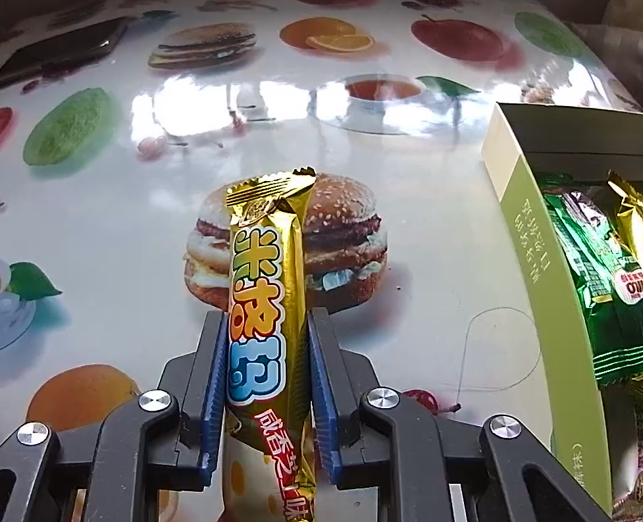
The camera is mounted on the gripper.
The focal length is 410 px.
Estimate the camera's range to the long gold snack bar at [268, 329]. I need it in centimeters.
10.4 cm
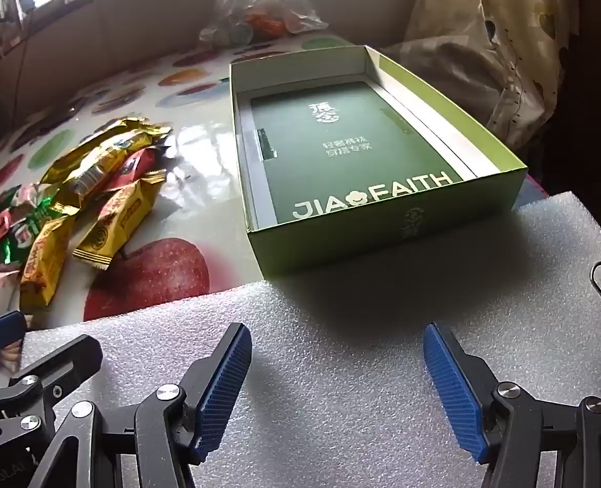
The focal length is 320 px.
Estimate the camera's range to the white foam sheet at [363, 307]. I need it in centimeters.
13.2 cm
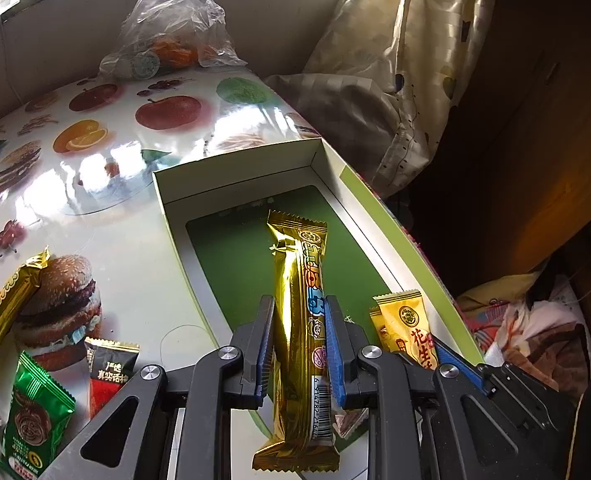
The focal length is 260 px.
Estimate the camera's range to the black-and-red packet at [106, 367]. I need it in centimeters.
10.1 cm
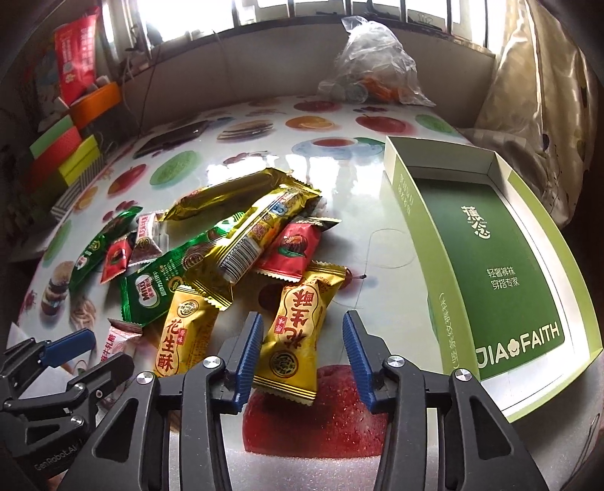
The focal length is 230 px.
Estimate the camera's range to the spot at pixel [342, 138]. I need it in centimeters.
28.0 cm
